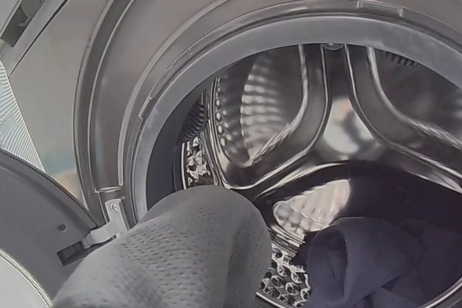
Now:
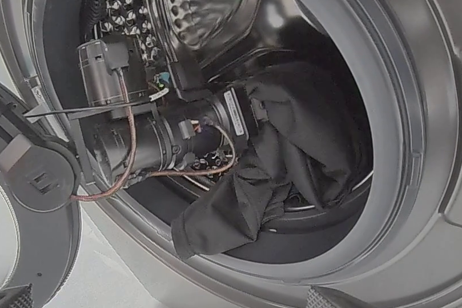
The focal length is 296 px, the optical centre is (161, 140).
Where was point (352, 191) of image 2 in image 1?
[460, 287]
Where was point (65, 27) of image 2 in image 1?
[173, 137]
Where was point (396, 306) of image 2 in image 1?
out of view
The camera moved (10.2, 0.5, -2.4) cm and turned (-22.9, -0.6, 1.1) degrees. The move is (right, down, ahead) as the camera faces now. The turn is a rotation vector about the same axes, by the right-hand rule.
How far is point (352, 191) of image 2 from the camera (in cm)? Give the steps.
In image 1: (460, 287)
Lens distortion: too large to triangulate
Depth by eye ~ 22.1 cm
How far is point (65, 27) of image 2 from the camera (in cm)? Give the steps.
In image 1: (173, 137)
Lens distortion: too large to triangulate
Depth by eye ~ 25.0 cm
